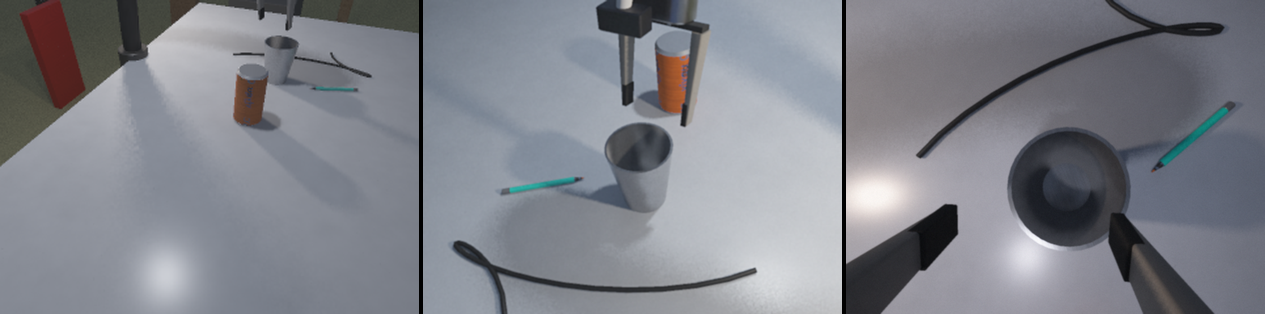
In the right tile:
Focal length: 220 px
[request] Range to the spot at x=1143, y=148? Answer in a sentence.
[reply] In camera coordinates, the spot at x=1143, y=148 has a depth of 262 mm.
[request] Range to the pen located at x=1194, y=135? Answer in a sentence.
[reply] In camera coordinates, the pen located at x=1194, y=135 has a depth of 253 mm.
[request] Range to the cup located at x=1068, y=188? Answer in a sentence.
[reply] In camera coordinates, the cup located at x=1068, y=188 has a depth of 255 mm.
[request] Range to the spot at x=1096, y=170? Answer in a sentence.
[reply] In camera coordinates, the spot at x=1096, y=170 has a depth of 217 mm.
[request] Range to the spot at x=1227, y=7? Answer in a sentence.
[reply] In camera coordinates, the spot at x=1227, y=7 has a depth of 281 mm.
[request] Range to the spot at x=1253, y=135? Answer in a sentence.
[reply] In camera coordinates, the spot at x=1253, y=135 has a depth of 259 mm.
